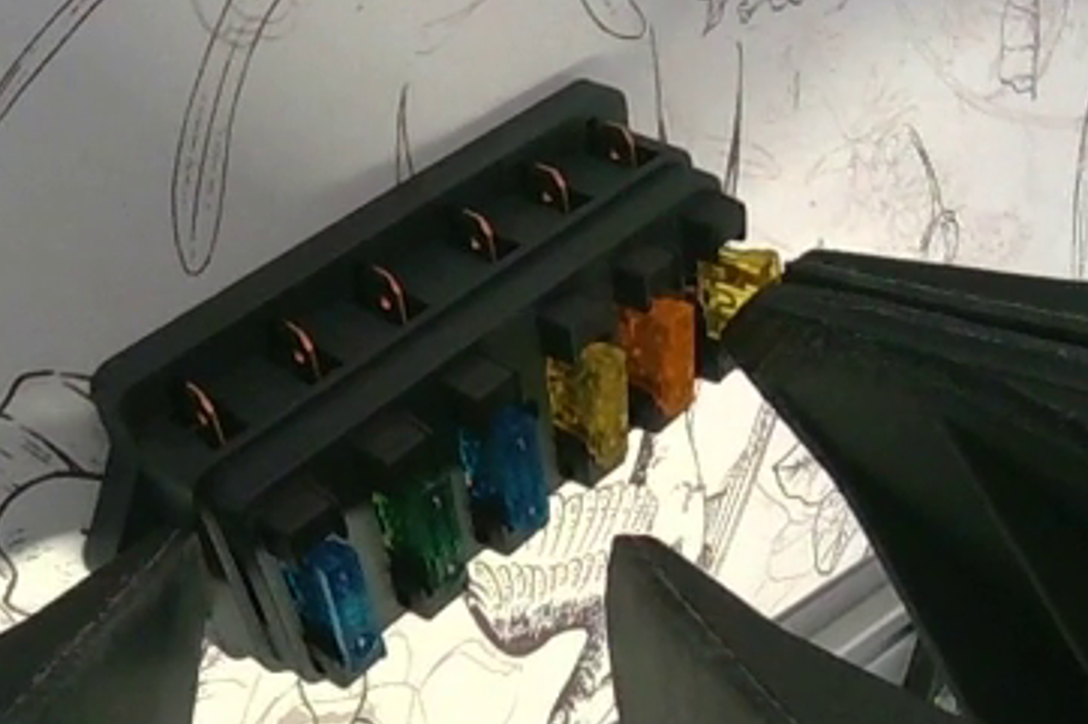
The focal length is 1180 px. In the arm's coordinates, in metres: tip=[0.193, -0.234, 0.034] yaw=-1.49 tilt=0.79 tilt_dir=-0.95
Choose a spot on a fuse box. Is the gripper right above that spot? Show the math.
Fuse box: at (389, 331)
Going straight down, the gripper lands at: (366, 554)
Offset right in the picture ~ 0.012 m
Offset up in the picture ~ 0.024 m
Picture right, in the arm's axes = (cos(yaw), sin(yaw)) = (cos(-1.49), sin(-1.49)) = (0.081, -0.997)
Picture up, in the arm's axes = (-sin(yaw), cos(yaw)) = (0.997, 0.081)
Move = offset right * picture right + offset up * picture up = 0.012 * (0.081, -0.997) + 0.024 * (0.997, 0.081) = (0.025, -0.010) m
Goal = tip + move = (0.193, -0.234) + (0.025, -0.010) = (0.218, -0.244) m
Length of the move = sqrt(0.025**2 + (-0.010)**2) = 0.027 m
Lined up (within 0.02 m)? 0.027 >= 0.02, so no
